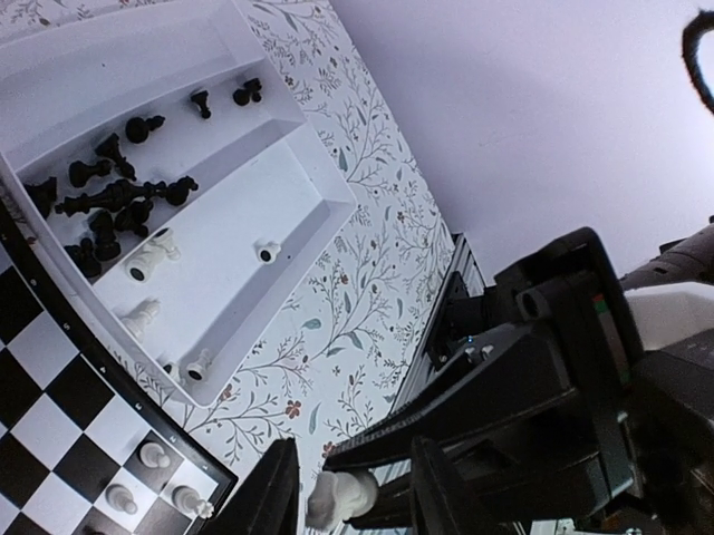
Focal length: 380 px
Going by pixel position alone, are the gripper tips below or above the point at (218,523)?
Above
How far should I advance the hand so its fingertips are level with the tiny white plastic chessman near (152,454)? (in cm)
5.7 centimetres
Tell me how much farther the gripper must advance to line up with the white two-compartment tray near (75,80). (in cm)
17.7 centimetres
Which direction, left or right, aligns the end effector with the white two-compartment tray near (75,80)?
Left
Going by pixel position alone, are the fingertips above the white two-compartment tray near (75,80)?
No
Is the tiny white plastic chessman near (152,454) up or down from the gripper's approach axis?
Down
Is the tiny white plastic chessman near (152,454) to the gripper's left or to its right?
Left
